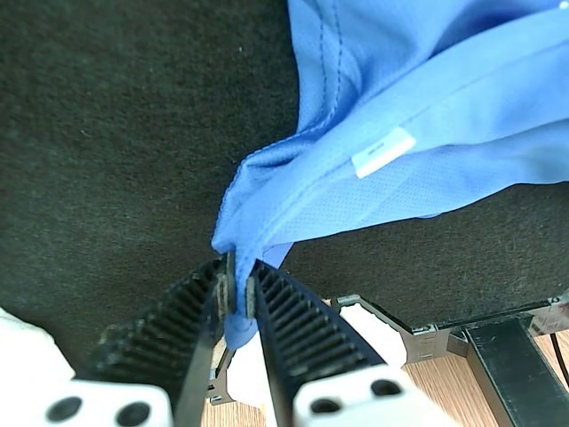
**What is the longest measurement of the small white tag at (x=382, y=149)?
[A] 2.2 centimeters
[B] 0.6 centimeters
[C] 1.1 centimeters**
[A]

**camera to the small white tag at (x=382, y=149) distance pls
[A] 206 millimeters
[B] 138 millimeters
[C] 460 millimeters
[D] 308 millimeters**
[B]

